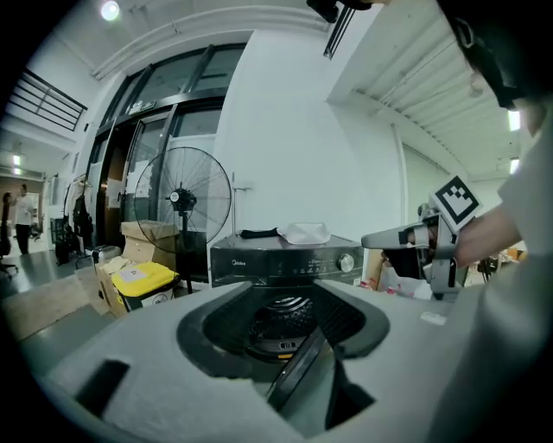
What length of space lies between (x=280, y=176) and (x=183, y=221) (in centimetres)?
91.2

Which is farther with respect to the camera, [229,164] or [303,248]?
[229,164]

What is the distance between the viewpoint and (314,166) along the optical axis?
1208mm

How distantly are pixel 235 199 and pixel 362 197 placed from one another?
1316 millimetres

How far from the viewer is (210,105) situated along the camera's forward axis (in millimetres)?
1383

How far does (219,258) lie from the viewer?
0.414 meters

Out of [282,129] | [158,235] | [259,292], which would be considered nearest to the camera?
[259,292]

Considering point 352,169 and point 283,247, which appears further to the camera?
point 352,169

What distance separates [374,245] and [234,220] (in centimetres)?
108.1

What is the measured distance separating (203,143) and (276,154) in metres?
1.027

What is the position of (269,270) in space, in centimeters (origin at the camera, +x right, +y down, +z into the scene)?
(-3.4, 17.1, 41.8)

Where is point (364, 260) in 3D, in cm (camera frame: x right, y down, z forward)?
(96.0, 46.2, 129.6)

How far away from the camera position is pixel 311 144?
47.15 inches

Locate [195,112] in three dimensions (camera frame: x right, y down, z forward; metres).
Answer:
(-1.254, -1.608, 1.422)

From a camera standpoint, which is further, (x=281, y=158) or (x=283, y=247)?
(x=281, y=158)

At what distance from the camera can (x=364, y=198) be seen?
1.289m

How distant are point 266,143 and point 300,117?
0.495 metres

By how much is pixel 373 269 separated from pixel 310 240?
138.1 cm

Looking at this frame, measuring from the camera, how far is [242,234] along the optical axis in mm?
625

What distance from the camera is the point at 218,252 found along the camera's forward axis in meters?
0.414

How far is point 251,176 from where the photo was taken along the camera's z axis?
1.150 m

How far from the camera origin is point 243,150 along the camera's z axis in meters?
1.131

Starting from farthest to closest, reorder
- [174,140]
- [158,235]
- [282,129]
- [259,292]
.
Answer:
[174,140] → [282,129] → [158,235] → [259,292]
